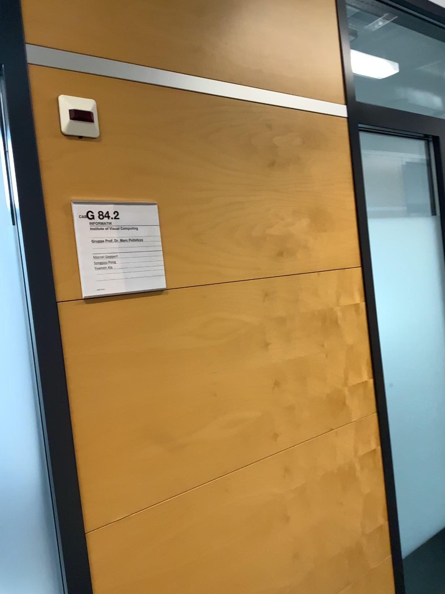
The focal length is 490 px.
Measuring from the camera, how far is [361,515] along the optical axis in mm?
1640

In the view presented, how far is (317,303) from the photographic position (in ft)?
5.10

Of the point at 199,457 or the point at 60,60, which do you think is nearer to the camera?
the point at 60,60

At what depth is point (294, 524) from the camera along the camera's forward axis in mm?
1441

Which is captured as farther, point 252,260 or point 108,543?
point 252,260

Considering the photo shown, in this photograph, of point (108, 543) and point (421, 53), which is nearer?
point (108, 543)

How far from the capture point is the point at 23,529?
1.01 metres

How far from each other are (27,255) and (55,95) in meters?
0.35

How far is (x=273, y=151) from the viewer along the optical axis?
1.47 meters

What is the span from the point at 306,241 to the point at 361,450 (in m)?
0.73

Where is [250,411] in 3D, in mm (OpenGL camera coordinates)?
(80, -332, -1362)

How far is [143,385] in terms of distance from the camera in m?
1.16

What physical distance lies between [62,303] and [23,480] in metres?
0.37

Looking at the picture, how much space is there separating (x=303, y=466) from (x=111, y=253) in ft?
2.84

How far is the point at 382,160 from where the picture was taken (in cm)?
457

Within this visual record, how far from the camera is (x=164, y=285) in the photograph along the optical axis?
3.97ft

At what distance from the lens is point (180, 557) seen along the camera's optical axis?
3.95 feet

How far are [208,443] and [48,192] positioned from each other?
725 millimetres

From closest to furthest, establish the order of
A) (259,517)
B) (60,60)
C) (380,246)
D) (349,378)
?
(60,60) → (259,517) → (349,378) → (380,246)

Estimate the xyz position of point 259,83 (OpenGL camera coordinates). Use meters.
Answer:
(0.11, 0.60, -1.44)

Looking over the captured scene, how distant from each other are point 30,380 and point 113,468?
0.28 m

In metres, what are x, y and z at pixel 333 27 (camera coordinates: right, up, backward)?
(0.37, 0.87, -1.64)

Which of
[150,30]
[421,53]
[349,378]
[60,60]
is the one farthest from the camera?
[421,53]
